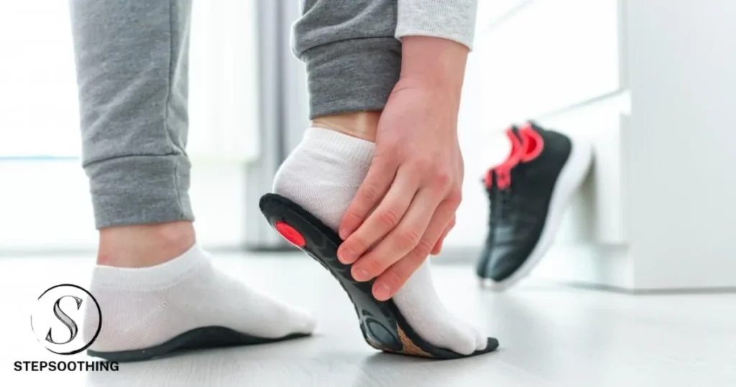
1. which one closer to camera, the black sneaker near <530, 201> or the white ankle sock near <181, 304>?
Looks like the white ankle sock.
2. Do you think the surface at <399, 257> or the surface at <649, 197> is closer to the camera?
The surface at <399, 257> is nearer the lens.
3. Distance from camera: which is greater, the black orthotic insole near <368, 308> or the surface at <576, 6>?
The surface at <576, 6> lies farther out.
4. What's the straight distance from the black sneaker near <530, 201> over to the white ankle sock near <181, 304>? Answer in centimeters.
Just about 82.9cm.
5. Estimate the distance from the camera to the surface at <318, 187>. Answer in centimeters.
Maybe 101.3cm.
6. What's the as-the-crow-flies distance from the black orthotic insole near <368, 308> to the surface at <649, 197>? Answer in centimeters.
Somewhere around 77.3cm.
